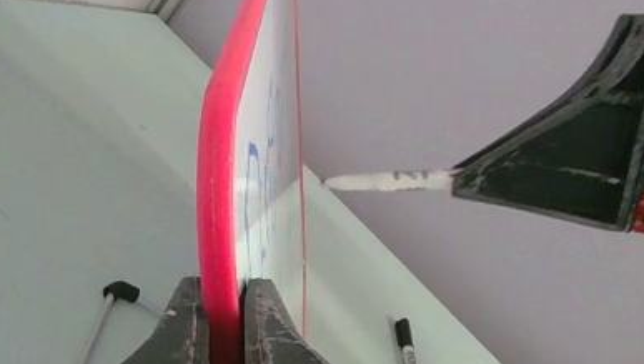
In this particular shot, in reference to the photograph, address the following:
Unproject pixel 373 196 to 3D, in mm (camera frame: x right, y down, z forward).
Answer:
(60, 19, 884)

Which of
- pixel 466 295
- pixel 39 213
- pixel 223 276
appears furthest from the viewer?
pixel 466 295

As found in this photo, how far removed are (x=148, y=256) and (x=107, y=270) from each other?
48mm

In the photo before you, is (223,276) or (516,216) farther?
(516,216)

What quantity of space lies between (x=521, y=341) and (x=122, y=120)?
52.2cm

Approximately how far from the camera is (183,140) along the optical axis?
2.307 ft

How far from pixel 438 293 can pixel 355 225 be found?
131 millimetres

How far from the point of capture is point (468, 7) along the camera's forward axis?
0.826 meters

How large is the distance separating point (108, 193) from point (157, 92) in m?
0.233

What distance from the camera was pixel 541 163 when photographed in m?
0.363

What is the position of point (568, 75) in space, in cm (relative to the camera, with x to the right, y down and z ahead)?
(25.9, -11.3, 80.1)

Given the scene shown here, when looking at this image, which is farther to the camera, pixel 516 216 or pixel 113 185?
pixel 516 216

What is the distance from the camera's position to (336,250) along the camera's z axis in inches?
29.84

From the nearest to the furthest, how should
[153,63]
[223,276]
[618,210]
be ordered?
[223,276] → [618,210] → [153,63]

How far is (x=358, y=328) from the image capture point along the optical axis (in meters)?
0.656

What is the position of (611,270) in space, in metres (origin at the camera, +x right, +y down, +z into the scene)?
(0.312, 0.097, 0.814)

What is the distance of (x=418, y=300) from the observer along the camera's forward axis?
810 millimetres

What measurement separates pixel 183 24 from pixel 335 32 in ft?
0.686

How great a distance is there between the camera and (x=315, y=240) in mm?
734

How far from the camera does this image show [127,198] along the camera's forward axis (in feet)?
1.811

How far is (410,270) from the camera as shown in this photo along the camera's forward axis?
2.888 ft

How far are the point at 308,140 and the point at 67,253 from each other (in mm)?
482

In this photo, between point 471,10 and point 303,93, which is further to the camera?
point 303,93
